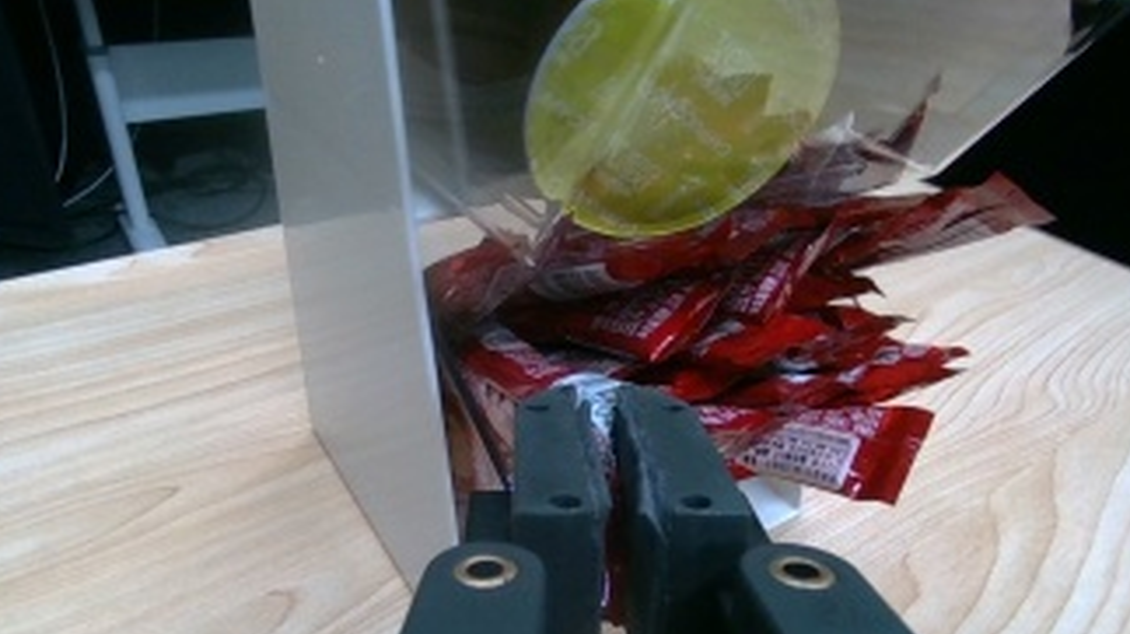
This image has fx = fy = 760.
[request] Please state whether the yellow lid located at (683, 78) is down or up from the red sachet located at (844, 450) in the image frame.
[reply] up
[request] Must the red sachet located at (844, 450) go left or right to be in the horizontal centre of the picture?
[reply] left
